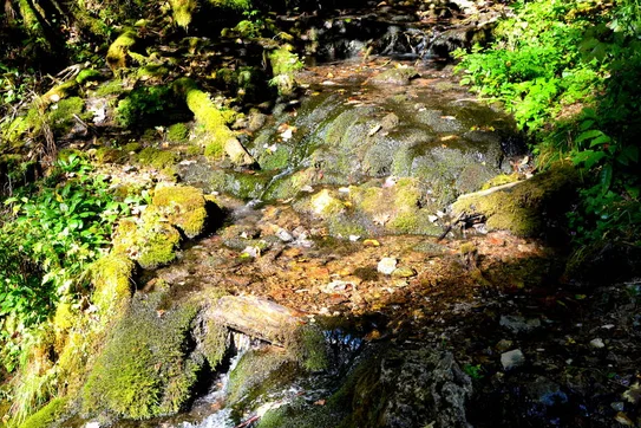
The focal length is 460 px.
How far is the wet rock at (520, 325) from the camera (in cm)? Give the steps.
Opposite edges: (499, 322), (540, 326)
Physical size ≈ 32.0 cm
Size in the image = √((540 − 499)² + (326 − 322)²) = 41 px
Distance = focal length × physical size ÷ size in the image = 460 × 32.0 ÷ 41 = 359.0 cm
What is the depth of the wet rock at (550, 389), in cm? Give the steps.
Opposite edges: (531, 383), (564, 402)
Physical size ≈ 22.7 cm
Size in the image = √((564 − 531)² + (402 − 383)²) = 38 px
Distance = focal length × physical size ÷ size in the image = 460 × 22.7 ÷ 38 = 274.8 cm
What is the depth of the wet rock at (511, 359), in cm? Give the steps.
Opposite edges: (501, 363), (523, 354)
Physical size ≈ 16.1 cm
Size in the image = √((523 − 501)² + (363 − 354)²) = 24 px
Distance = focal length × physical size ÷ size in the image = 460 × 16.1 ÷ 24 = 308.6 cm
